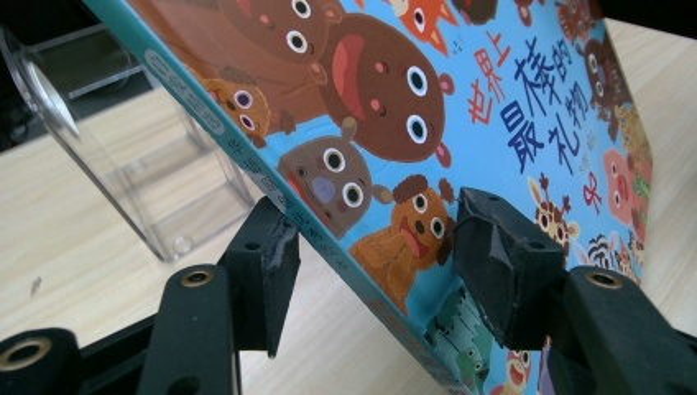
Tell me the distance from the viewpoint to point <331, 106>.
Roughly 8.2cm.
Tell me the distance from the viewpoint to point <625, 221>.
Roughly 22.7cm.
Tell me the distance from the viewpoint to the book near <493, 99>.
Roughly 13.9cm.
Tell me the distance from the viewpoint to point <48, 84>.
Roughly 24.9cm.
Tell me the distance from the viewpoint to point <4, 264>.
Roughly 29.0cm.
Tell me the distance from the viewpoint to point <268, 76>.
Roughly 7.3cm.
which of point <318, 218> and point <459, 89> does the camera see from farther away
Point <459, 89> lies farther out.
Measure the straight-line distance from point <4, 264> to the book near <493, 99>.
They're about 38.2cm apart.
